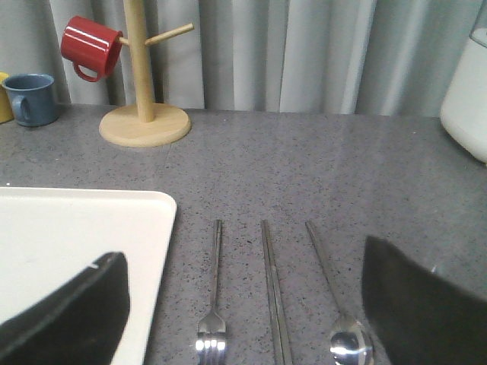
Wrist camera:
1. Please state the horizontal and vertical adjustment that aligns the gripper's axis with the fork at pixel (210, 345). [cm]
The in-plane displacement from the gripper axis to the fork at pixel (210, 345) amounts to 3.0 cm to the left and 17.3 cm down.
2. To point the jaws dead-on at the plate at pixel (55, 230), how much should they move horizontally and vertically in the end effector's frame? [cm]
To line the gripper up with the plate at pixel (55, 230) in its own frame, it should move 21.3 cm to the left and 13.6 cm down.
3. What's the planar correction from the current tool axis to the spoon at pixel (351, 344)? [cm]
To line the gripper up with the spoon at pixel (351, 344) in its own frame, it should move 9.0 cm to the right and 17.9 cm down.
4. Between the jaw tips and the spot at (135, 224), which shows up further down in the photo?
In the photo, the jaw tips appear further down.
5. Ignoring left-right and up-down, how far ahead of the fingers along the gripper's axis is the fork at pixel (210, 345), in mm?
The approach-axis offset between the TCP and the fork at pixel (210, 345) is 145 mm.
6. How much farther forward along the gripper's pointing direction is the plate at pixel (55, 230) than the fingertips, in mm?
The along-axis distance from the fingertips to the plate at pixel (55, 230) works out to 274 mm.
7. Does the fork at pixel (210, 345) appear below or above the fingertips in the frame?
The fork at pixel (210, 345) appears below the fingertips in the frame.
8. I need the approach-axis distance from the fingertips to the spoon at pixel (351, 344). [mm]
The axial distance from the jaws to the spoon at pixel (351, 344) is 155 mm.
